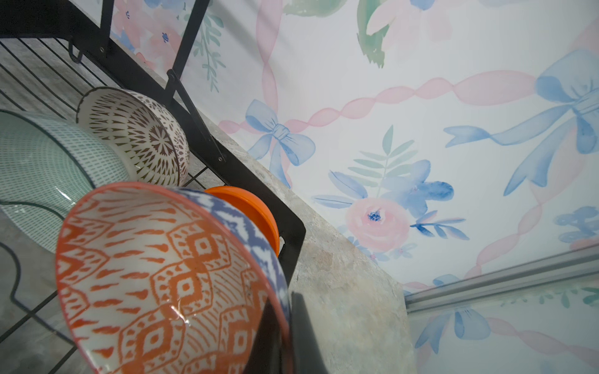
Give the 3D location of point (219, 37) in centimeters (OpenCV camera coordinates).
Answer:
(-10.0, -22.1, 33.0)

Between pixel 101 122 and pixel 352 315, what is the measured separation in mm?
440

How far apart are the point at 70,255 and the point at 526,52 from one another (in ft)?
1.499

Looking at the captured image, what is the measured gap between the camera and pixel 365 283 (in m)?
0.434

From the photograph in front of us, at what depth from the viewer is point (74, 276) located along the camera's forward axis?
10.2 cm

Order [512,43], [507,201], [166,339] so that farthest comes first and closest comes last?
[507,201] → [512,43] → [166,339]

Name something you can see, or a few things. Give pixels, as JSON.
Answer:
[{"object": "plain orange bowl", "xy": [250, 208]}]

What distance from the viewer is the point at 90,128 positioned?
0.211 metres

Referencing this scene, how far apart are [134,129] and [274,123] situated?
0.216 m

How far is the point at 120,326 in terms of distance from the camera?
116mm

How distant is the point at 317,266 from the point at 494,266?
367 millimetres

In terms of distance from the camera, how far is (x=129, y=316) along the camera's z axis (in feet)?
0.393

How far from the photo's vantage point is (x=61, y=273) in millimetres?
98

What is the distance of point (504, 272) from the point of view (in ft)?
1.348

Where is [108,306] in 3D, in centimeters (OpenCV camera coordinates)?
(-9.6, 6.1, 11.4)

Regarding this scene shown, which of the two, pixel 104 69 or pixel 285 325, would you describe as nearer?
pixel 285 325

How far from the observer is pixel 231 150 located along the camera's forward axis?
1.311 ft
